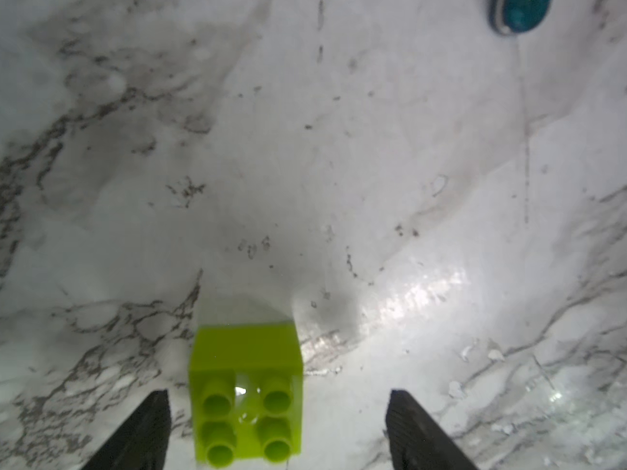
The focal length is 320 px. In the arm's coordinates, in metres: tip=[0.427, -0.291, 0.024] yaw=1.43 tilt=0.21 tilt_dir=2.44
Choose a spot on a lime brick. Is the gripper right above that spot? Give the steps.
Lime brick: pixel (246, 409)
Where the gripper would land: (273, 406)
Gap right in the picture ≈ -0.007 m
Gap up in the picture ≈ 0.008 m
Picture right, in the arm's axes = (cos(yaw), sin(yaw)) = (cos(1.43), sin(1.43)) = (0.140, 0.990)
Picture up, in the arm's axes = (-sin(yaw), cos(yaw)) = (-0.990, 0.140)
Move = gap right * picture right + gap up * picture up = -0.007 * (0.140, 0.990) + 0.008 * (-0.990, 0.140) = (-0.009, -0.006) m
New position = tip + move = (0.427, -0.291) + (-0.009, -0.006) = (0.418, -0.297) m
Distance to move = sqrt((-0.009)^2 + (-0.006)^2) = 0.011 m
Lined up (within 0.02 m)? 0.011 < 0.02, so yes
